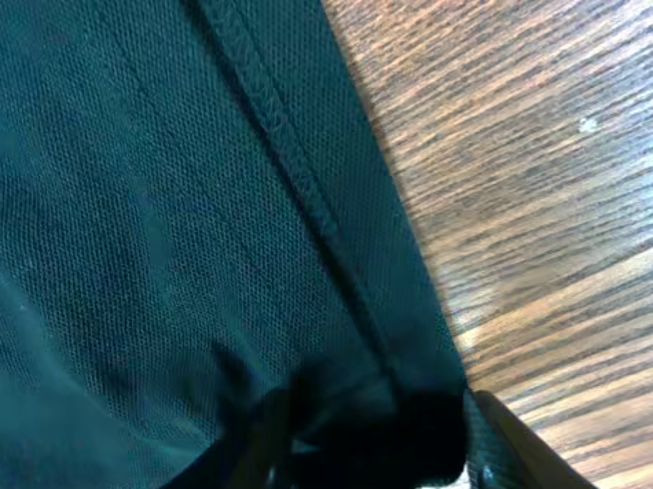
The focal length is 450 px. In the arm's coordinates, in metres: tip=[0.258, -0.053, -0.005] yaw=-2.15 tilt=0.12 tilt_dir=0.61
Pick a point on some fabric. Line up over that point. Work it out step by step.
Fabric: pixel (182, 228)
Where the gripper would land: (388, 397)
Gap right in the image ~ -0.043 m
Gap up in the image ~ 0.038 m
Image right, in the arm's axes = (cos(yaw), sin(yaw)) = (cos(-2.15), sin(-2.15)) = (-0.547, -0.837)
Image up, in the arm's axes = (-sin(yaw), cos(yaw)) = (0.837, -0.547)
Move = gap right * image right + gap up * image up = -0.043 * (-0.547, -0.837) + 0.038 * (0.837, -0.547) = (0.055, 0.015) m
Target = tip + move = (0.258, -0.053) + (0.055, 0.015) = (0.313, -0.038) m
Length of the move = sqrt(0.055**2 + 0.015**2) = 0.057 m
Lined up before the move (within 0.02 m)? 0.057 >= 0.02, so no
